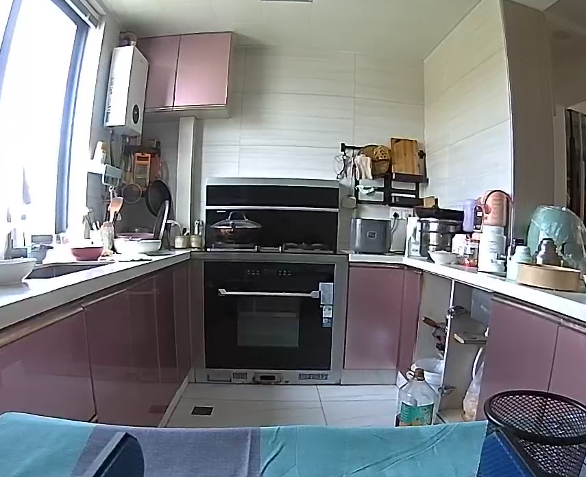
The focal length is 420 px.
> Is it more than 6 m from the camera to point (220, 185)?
No
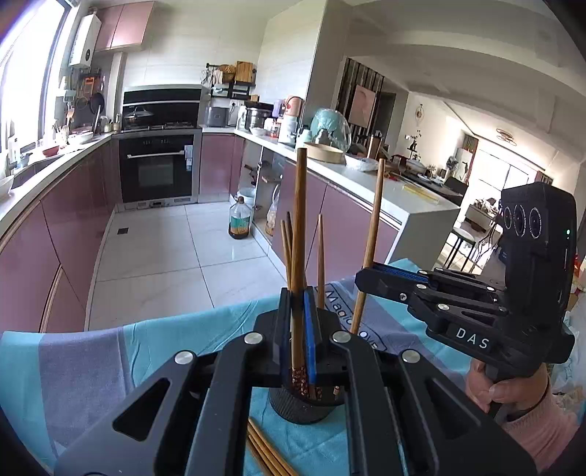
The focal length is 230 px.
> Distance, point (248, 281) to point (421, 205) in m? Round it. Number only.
1.1
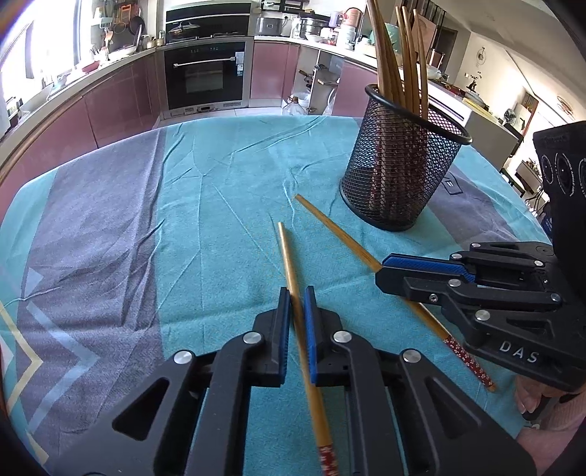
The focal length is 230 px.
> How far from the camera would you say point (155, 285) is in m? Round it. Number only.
0.1
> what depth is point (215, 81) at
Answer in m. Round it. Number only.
1.7
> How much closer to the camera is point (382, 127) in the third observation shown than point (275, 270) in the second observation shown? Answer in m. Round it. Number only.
1.4
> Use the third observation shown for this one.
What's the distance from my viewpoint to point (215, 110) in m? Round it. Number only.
1.9
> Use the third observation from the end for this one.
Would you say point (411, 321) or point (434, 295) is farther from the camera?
point (411, 321)
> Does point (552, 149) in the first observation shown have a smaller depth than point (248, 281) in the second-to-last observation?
No
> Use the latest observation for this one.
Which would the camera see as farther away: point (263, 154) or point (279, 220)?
point (263, 154)
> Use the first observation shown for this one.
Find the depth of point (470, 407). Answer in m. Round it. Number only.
1.5
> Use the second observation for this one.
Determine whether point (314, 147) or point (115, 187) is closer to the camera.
point (314, 147)
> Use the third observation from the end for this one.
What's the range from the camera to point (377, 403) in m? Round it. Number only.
2.1
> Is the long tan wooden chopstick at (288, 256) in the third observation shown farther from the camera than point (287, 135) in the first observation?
No
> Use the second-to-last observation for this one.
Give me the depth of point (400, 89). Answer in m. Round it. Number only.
3.3
